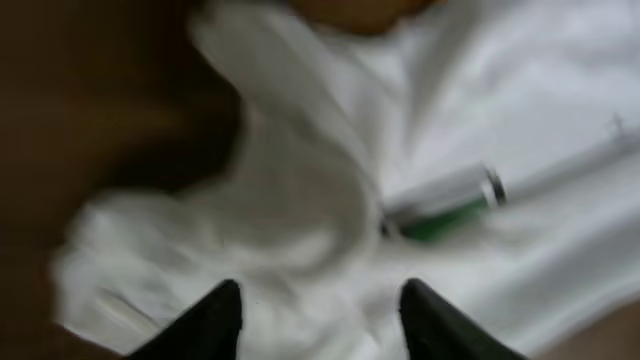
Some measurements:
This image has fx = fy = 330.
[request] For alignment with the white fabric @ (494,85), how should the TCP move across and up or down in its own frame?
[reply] right by 0.098m, up by 0.040m
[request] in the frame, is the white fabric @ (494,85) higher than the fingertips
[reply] yes
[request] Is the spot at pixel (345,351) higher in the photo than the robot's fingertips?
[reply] no
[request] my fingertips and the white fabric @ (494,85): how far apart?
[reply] 0.159m
